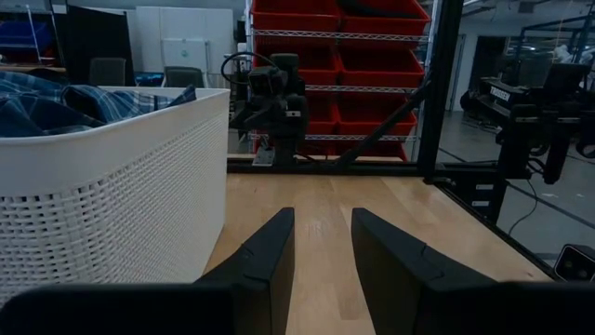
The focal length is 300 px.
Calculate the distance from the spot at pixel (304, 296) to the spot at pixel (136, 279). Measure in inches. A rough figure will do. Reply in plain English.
The vector from the spot at pixel (304, 296) to the spot at pixel (136, 279) has a length of 8 in.
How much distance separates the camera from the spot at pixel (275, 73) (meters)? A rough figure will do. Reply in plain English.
The depth of the spot at pixel (275, 73) is 0.59 m.
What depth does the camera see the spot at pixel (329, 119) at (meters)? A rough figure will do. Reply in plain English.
The z-distance from the camera to the spot at pixel (329, 119) is 2.10 m.
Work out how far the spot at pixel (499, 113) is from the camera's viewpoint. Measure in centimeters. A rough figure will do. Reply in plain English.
From the viewpoint of this photo, the spot at pixel (499, 113) is 73 cm away.
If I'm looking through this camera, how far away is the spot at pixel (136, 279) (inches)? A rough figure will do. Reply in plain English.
In camera coordinates, the spot at pixel (136, 279) has a depth of 8 in.
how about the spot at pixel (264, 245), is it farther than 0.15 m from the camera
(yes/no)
No.
